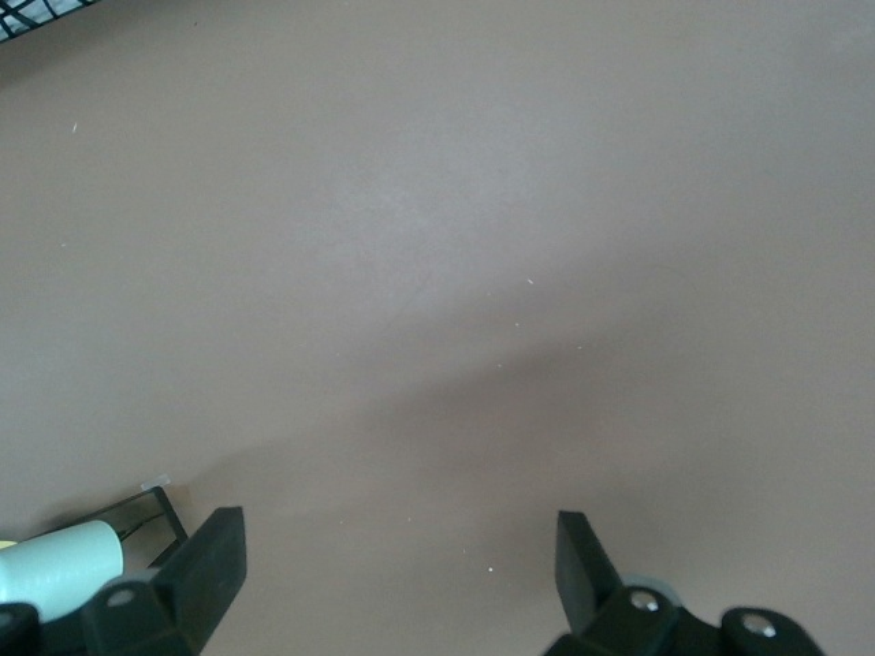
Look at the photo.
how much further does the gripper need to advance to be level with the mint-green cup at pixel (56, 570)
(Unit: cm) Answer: 23.5 cm
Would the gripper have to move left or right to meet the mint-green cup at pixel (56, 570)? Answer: Left
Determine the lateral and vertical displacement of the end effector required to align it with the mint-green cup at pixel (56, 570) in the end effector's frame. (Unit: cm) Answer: Left 28.9 cm, down 15.8 cm
